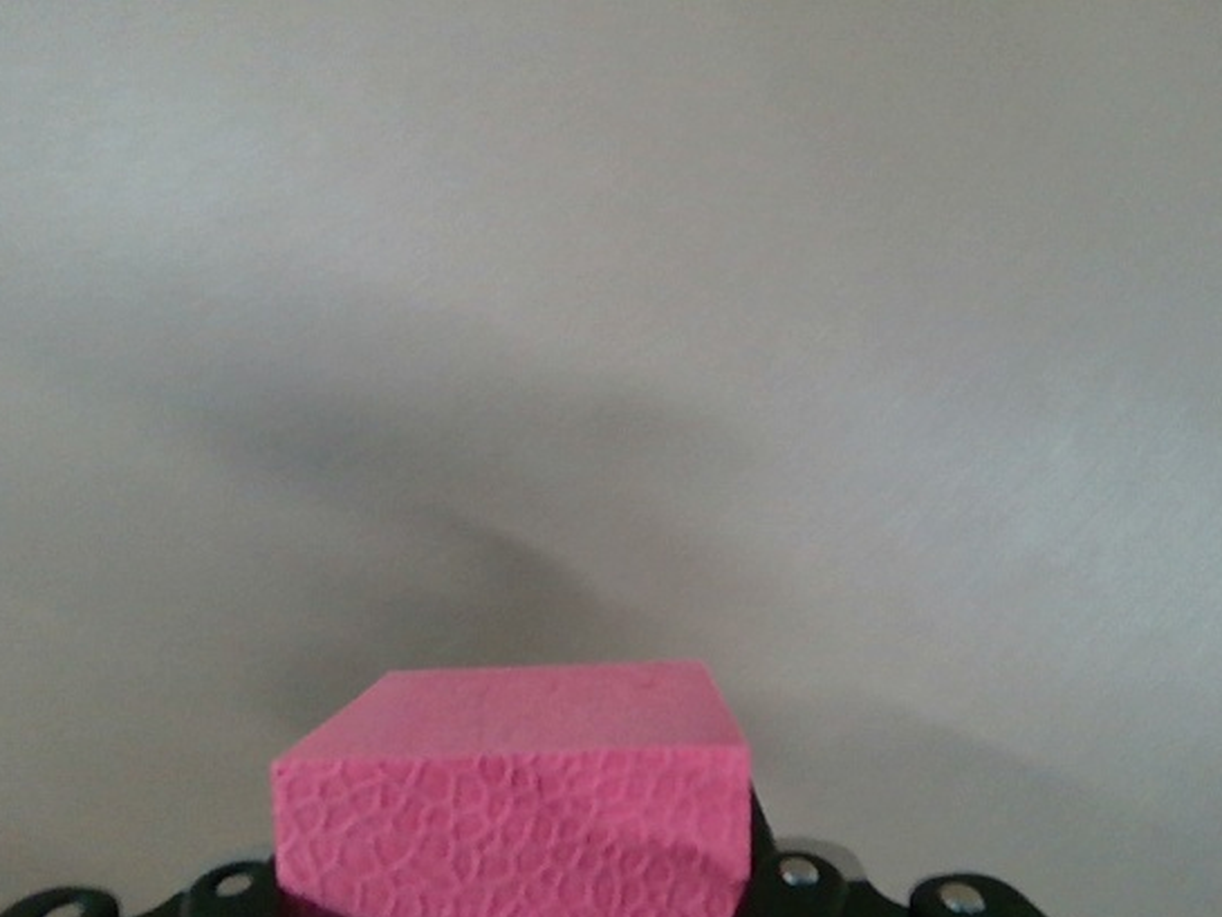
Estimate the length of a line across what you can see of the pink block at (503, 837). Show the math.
Physical size: about 6.1 cm
Opposite edges: (277, 846), (747, 828)
Apparent size = sqrt((747 - 277)^2 + (846 - 828)^2) = 470 px
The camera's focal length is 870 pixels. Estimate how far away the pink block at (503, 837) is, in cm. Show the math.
Depth = focal length * physical size / apparent size = 870 * 6.1 / 470 = 11.3 cm
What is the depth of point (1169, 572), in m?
0.23
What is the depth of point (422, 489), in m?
0.26
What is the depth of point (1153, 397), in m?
0.23
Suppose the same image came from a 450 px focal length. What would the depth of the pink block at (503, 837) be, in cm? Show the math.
Depth = focal length * physical size / apparent size = 450 * 6.1 / 470 = 5.8 cm
